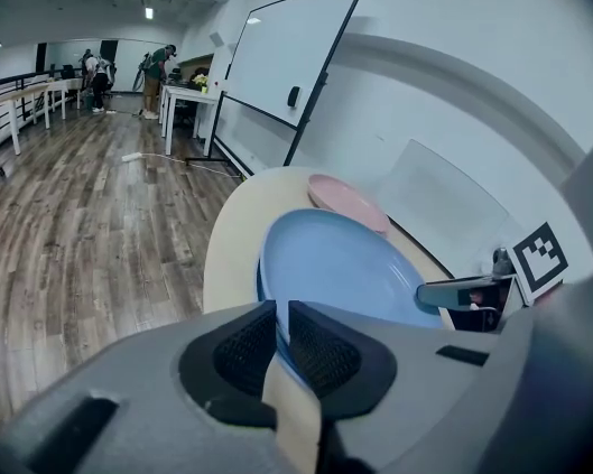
A string stretched from the spot at pixel (288, 176) to the spot at pixel (251, 234) would measure 279 millimeters.
A string stretched from the spot at pixel (414, 294) to the spot at pixel (437, 207) would measure 356 millimeters.
A string stretched from the spot at pixel (406, 269) to the spot at pixel (197, 187) would measure 1647 millimeters.
With the spot at pixel (414, 294) set to zero depth, the spot at pixel (323, 93) sits at 715 millimeters.
Measured from the camera, the spot at pixel (197, 187) is 1372 millimeters away.
Between the spot at pixel (251, 234) and the spot at pixel (437, 207), the nearer to the camera turns out to be the spot at pixel (251, 234).
Checking the spot at pixel (406, 269) against the spot at pixel (288, 176), the one with less depth is the spot at pixel (406, 269).
